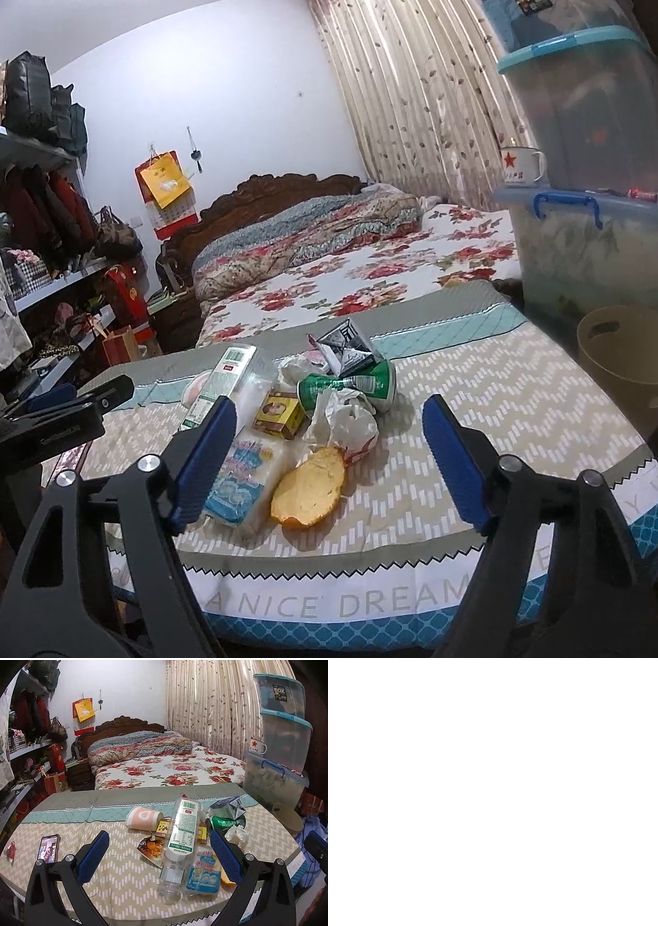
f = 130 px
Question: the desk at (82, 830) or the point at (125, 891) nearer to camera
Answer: the point at (125, 891)

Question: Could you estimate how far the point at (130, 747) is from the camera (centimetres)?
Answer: 153.1 cm

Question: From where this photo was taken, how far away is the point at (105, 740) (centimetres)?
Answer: 172.9 cm

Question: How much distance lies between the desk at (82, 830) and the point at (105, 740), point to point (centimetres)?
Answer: 186.1 cm

